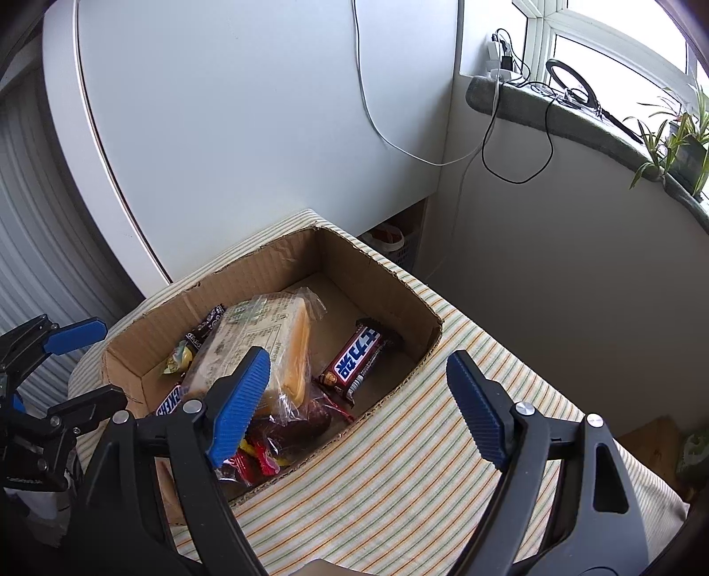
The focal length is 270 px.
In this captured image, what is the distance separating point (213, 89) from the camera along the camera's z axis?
0.685 feet

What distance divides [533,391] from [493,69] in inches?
24.37

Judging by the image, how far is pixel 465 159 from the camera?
0.537 metres

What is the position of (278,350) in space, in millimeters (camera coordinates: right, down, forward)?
(-52, 47, 173)

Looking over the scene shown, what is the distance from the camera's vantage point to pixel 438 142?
54.1 cm

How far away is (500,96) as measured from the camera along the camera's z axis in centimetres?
39.1

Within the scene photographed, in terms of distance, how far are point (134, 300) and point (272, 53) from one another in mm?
347

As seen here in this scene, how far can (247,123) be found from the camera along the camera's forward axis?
26.5cm

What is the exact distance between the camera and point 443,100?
46.5 centimetres

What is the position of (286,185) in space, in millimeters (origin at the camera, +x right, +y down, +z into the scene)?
(-98, -133, 362)

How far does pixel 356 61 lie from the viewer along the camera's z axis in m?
0.298

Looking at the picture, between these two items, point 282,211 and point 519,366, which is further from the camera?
point 282,211

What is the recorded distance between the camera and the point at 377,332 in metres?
0.226

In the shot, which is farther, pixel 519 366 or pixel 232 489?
pixel 519 366

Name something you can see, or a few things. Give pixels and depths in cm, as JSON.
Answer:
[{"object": "striped counter", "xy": [399, 488], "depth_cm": 16.0}]

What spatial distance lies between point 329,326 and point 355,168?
0.962 feet

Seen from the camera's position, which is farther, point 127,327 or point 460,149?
point 460,149

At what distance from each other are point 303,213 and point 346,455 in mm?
329
